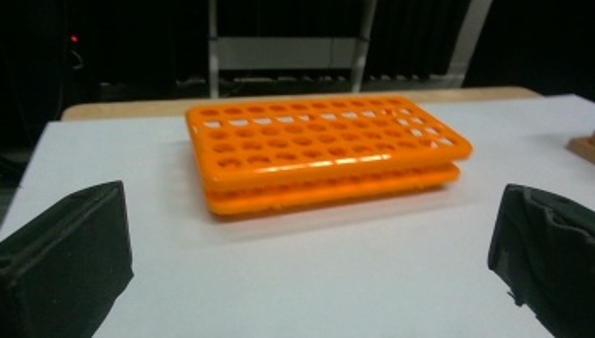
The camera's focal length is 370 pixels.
Question: Which is the more distant of pixel [99, 299] and the orange rack at [322, 148]?
(A) the orange rack at [322, 148]
(B) pixel [99, 299]
Answer: (A)

Question: Which lies at a shorter distance from the camera: pixel [463, 70] or pixel [456, 158]?
(A) pixel [456, 158]
(B) pixel [463, 70]
Answer: (A)

Question: Kindly provide the distance between the orange rack at [322, 148] and pixel [463, 70].
(A) 281.3cm
(B) 152.6cm
(C) 82.8cm
Answer: (A)

Question: Find the real distance, not the image one, between pixel [33, 104] and pixel [456, 158].
(A) 82.6cm
(B) 139.4cm
(C) 49.0cm
(D) 235.0cm
Answer: (B)

Question: What distance is pixel [127, 162] from the camera at?
(A) 49.3cm
(B) 24.5cm
(C) 34.7cm
(D) 17.2cm
Answer: (C)

Question: pixel [411, 22] vs pixel [524, 29], which is further away
(A) pixel [411, 22]
(B) pixel [524, 29]
Answer: (A)

Question: how far away is pixel [33, 104] from the camera in this shot
(A) 84.7cm
(B) 58.8cm
(C) 122.0cm
(D) 175.7cm
Answer: (C)

Question: Estimate the distance that separates pixel [411, 22] and pixel [99, 299].
(A) 132.2cm
(B) 261.6cm
(C) 66.8cm
Answer: (B)

